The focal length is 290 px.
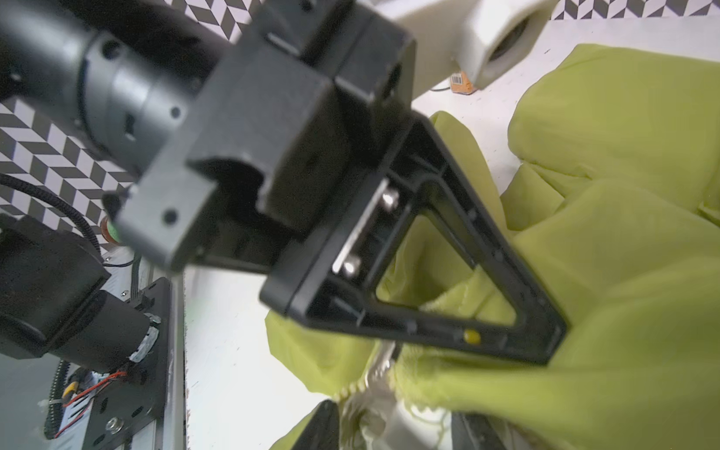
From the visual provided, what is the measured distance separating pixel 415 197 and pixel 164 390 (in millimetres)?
304

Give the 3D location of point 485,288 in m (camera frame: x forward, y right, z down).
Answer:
(0.089, 0.040, 0.019)

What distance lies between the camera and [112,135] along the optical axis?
0.093 meters

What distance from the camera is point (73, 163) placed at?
491 mm

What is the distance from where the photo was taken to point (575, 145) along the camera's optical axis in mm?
223

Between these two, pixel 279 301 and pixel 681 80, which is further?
pixel 681 80

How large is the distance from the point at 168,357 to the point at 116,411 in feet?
0.170

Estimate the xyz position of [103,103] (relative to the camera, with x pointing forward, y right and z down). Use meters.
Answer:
(0.090, -0.072, -0.031)

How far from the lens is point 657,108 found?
0.200 m

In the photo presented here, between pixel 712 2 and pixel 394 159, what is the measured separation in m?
0.539

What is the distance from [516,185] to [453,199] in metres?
0.184

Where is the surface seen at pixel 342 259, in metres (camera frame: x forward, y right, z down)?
(0.078, -0.004, 0.009)

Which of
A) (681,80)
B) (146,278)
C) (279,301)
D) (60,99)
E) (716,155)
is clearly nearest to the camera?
(279,301)

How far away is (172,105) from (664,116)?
0.287 m

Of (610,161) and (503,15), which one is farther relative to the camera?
(610,161)

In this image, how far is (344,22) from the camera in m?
0.064

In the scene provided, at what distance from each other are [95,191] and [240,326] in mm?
418

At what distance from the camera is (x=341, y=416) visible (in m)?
0.088

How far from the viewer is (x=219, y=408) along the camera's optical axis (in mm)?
236

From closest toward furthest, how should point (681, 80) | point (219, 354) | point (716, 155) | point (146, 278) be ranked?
point (716, 155) < point (681, 80) < point (219, 354) < point (146, 278)

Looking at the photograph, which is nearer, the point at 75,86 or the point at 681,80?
the point at 75,86

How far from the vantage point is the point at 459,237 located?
93 mm

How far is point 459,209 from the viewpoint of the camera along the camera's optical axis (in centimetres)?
8.5
